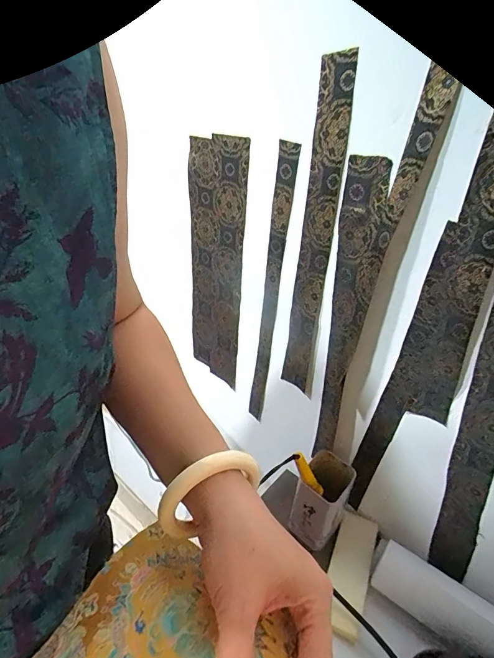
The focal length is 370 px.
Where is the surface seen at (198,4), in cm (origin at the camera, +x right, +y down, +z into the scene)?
(-6.0, -40.6, 46.8)

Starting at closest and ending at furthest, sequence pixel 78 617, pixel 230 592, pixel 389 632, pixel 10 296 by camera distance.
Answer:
pixel 10 296
pixel 230 592
pixel 78 617
pixel 389 632

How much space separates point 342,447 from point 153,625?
1.158ft

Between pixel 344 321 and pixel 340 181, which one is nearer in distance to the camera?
pixel 340 181

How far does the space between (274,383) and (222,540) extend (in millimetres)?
376

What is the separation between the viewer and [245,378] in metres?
0.65

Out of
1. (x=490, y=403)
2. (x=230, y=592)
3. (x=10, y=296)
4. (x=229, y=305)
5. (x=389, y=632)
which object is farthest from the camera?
(x=229, y=305)

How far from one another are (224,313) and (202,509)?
39.5 centimetres

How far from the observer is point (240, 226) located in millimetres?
528

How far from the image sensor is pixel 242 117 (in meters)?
0.47

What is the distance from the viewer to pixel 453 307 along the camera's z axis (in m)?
0.37

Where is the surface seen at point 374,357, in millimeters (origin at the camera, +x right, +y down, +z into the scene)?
(158, 35, 462)

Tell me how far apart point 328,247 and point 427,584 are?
0.42 m

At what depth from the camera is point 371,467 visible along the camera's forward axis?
0.53m

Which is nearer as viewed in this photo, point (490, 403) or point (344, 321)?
point (490, 403)

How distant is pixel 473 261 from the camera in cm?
34.0

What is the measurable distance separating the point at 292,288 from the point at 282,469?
237mm

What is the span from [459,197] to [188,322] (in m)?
0.47

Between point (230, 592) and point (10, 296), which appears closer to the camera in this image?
point (10, 296)

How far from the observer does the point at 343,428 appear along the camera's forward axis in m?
0.53

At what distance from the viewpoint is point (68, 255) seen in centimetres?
18.8

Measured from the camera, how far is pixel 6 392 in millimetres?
168

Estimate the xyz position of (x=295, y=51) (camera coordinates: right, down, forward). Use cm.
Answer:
(5.2, -29.8, 40.1)
